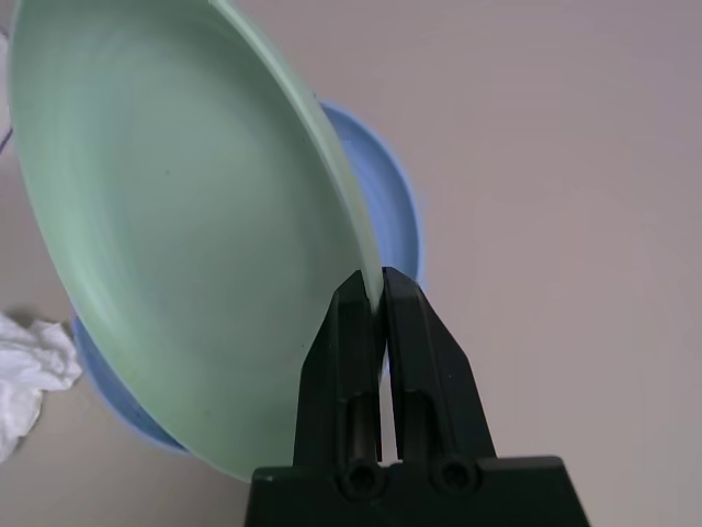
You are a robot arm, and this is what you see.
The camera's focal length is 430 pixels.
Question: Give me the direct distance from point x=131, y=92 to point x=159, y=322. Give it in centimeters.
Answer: Somewhere around 9.4 cm.

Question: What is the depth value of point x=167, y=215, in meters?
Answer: That's 0.165 m.

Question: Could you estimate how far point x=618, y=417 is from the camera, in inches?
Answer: Looks like 7.0 in.

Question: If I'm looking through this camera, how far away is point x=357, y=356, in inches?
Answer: The depth is 3.6 in.

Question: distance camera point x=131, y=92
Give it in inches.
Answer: Depth: 5.8 in.

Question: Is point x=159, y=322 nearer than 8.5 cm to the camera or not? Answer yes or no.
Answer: No

